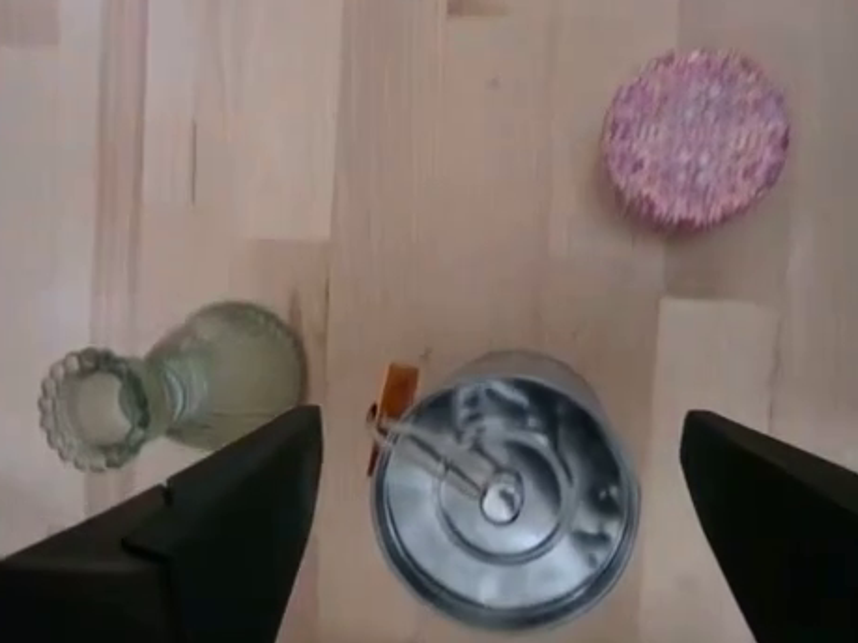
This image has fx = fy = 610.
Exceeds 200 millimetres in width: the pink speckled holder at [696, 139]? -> Nope
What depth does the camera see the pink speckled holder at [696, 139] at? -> Close to 0.207 metres.
